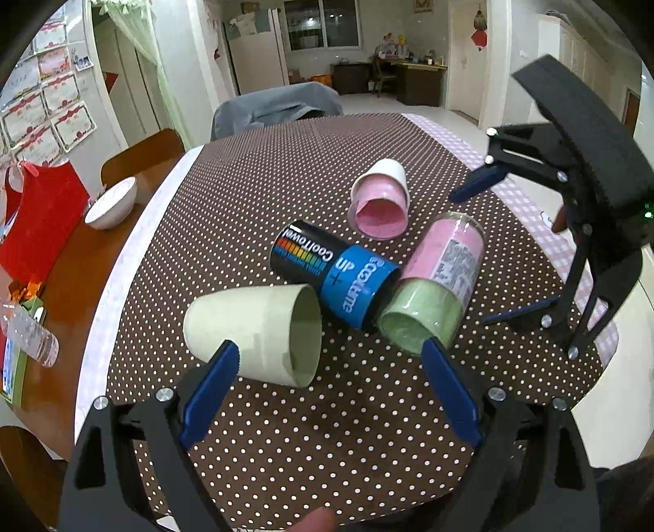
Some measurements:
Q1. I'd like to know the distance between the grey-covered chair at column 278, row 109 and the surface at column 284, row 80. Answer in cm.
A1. 292.4 cm.

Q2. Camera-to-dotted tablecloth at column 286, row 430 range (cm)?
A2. 17.6 cm.

